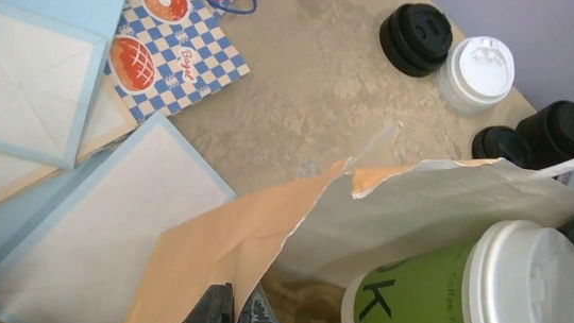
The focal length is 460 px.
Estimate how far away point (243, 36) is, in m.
0.491
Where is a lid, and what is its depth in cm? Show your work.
Location: (487, 60)
Edge pixels: (486, 37), (486, 97)
Span in pixels = 97 - 37 = 60 px
Actual span ≈ 7.7 cm
Depth = focal length · actual span / span in pixels = 460 · 7.7 / 60 = 59.0 cm
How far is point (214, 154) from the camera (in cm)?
44.4
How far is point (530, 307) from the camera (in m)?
0.197
